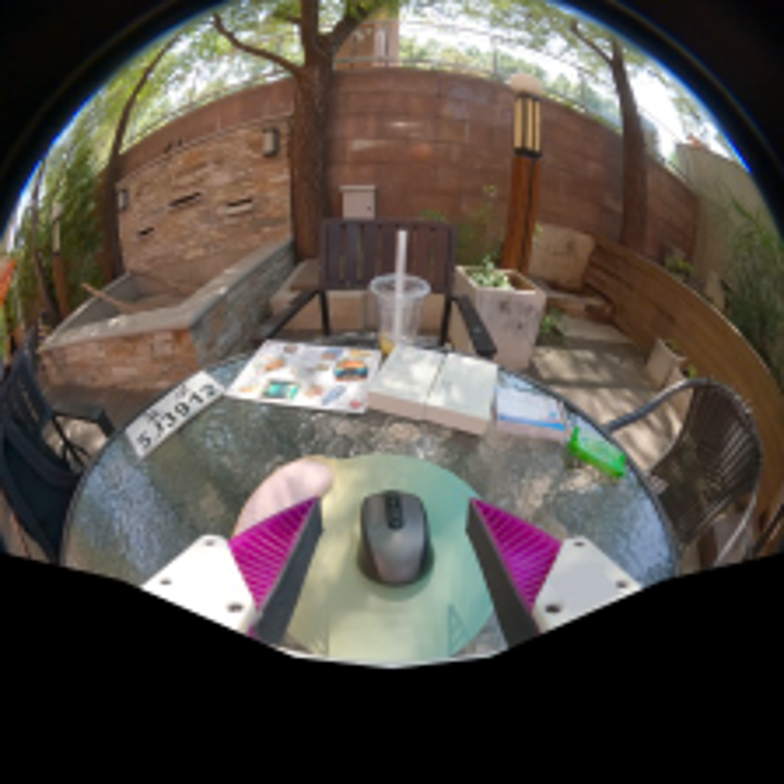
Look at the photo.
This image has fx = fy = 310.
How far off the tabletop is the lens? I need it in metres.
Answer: The camera is at 0.262 m.
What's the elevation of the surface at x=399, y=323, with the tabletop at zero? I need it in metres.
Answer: Its height is 0.058 m.
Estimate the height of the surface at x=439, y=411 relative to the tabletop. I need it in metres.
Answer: Its height is 0.019 m.
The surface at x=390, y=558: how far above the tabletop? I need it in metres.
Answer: It's 0.037 m up.
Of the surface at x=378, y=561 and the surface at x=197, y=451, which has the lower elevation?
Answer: The surface at x=197, y=451 is lower.
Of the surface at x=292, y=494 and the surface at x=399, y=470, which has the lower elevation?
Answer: The surface at x=399, y=470 is lower.
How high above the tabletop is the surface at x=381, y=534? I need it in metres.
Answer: It's 0.037 m up.
